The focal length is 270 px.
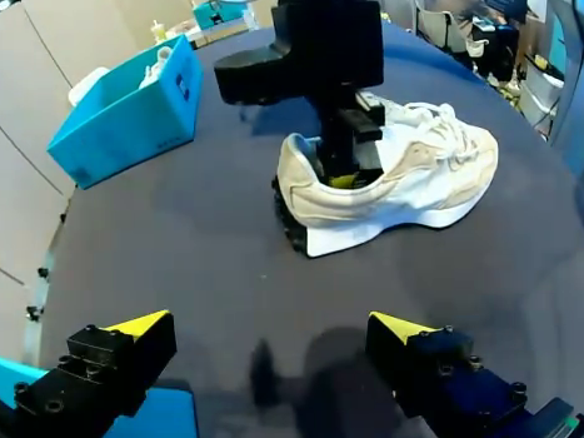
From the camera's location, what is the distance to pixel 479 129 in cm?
25.2

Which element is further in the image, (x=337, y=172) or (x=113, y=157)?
(x=113, y=157)

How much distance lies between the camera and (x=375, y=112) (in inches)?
5.98

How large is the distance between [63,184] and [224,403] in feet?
7.675

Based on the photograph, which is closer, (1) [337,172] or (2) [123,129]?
(1) [337,172]

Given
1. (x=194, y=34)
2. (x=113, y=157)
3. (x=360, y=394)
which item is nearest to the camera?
(x=360, y=394)

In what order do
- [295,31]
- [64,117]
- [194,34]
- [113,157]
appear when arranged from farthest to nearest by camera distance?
[64,117]
[194,34]
[113,157]
[295,31]

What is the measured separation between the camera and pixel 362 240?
274 mm

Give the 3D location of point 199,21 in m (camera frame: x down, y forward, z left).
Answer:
(-1.243, 1.248, 0.554)

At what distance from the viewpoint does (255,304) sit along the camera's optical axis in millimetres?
264

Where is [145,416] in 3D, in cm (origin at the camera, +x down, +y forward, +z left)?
(21.7, 19.5, 15.4)

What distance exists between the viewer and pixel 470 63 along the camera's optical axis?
1.453 meters

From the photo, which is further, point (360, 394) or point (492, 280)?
point (492, 280)

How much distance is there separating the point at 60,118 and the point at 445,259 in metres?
2.667

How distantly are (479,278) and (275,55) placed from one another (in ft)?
0.926

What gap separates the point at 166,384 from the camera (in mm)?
223

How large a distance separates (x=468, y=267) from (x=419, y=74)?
42.5 cm

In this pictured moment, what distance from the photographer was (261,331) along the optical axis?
247 millimetres

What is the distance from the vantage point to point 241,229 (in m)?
0.320

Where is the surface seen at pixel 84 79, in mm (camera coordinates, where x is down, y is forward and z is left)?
(-1217, 1514, 1763)

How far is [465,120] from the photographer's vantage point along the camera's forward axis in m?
0.358

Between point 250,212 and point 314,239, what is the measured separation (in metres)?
0.104

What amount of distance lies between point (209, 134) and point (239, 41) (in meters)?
0.556
